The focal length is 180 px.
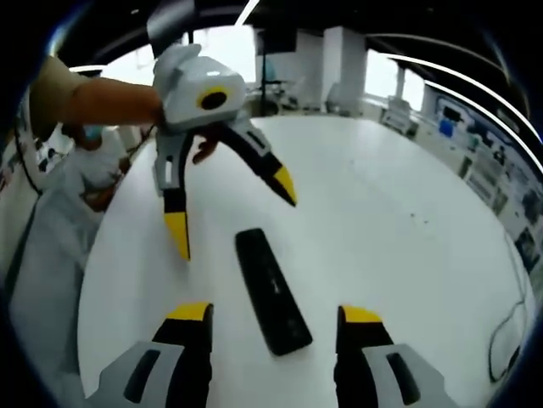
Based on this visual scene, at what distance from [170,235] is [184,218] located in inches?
4.33

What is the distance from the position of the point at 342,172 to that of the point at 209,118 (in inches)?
11.74

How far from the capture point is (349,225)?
9.91 inches

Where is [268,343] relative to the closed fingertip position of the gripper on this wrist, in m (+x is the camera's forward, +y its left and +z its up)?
(0.012, 0.015, -0.064)

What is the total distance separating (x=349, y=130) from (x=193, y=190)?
625 mm

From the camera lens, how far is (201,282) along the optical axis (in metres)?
0.188

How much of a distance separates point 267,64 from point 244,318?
201.3 cm

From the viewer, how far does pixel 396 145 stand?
55.3 centimetres

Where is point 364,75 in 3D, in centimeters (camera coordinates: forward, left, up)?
(234.7, -180.0, 279.4)

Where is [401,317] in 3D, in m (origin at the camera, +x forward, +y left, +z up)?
(0.147, -0.153, -0.118)

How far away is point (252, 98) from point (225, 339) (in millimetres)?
2158

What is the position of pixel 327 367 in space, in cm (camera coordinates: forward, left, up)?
(12.1, -5.2, -14.3)

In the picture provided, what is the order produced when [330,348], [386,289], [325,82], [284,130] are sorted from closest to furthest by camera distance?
[330,348], [386,289], [284,130], [325,82]

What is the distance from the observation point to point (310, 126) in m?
0.614

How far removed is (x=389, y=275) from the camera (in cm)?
18.9

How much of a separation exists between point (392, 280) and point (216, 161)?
414mm

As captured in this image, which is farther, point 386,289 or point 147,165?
point 147,165

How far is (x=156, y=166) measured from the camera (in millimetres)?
147

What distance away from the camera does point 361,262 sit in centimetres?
20.7

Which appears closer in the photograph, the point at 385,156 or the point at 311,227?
the point at 311,227

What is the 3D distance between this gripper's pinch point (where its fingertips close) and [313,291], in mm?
69

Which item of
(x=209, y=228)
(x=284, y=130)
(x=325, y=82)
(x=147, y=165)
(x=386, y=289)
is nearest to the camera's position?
(x=386, y=289)

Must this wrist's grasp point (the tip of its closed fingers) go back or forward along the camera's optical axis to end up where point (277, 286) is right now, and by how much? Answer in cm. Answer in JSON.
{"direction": "forward", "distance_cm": 4.9}

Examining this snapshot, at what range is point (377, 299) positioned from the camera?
168 millimetres

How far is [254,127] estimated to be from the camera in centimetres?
19.0

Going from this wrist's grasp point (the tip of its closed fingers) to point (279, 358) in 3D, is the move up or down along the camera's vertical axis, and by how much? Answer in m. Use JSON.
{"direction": "down", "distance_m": 0.077}

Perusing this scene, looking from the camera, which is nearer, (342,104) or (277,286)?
(277,286)
